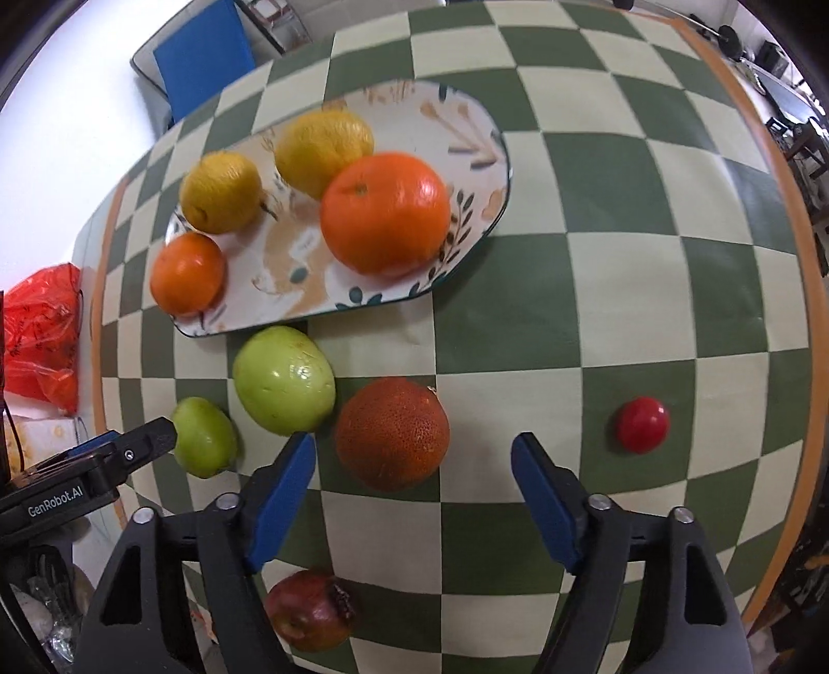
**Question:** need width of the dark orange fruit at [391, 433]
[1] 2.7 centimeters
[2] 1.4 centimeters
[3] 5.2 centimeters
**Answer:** 3

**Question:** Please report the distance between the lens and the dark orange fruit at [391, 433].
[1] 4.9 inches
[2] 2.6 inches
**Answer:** 1

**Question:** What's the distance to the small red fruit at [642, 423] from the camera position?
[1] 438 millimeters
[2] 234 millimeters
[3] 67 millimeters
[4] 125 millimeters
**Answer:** 4

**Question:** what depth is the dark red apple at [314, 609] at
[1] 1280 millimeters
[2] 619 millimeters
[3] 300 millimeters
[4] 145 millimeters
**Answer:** 4

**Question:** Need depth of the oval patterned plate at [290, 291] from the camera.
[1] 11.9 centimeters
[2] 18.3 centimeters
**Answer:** 2

